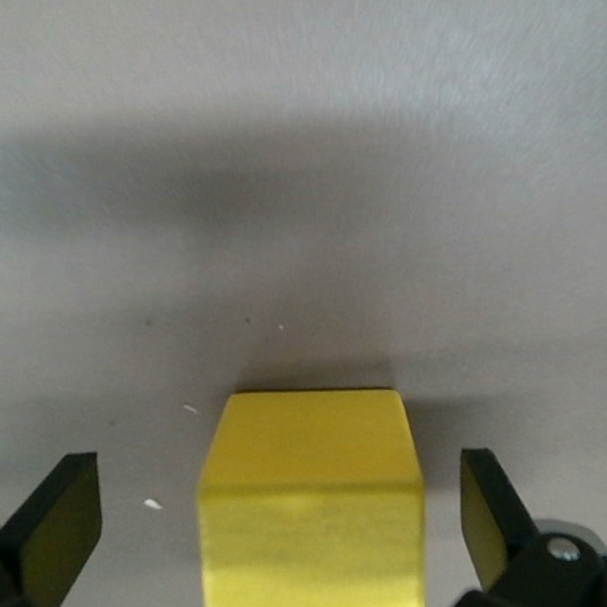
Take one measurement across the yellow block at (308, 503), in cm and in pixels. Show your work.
Physical size: about 4.9 cm
Edge pixels: (198, 503), (423, 503)
Size in pixels = 423 - 198 = 225 px
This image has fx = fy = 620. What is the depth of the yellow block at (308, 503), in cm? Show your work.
Depth = focal length * physical size / size in pixels = 620 * 4.9 / 225 = 13.5 cm
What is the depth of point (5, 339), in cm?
17.9
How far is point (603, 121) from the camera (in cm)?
16.7
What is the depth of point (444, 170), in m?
0.170
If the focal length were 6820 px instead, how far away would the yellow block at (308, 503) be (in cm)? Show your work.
Depth = focal length * physical size / size in pixels = 6820 * 4.9 / 225 = 148.5 cm
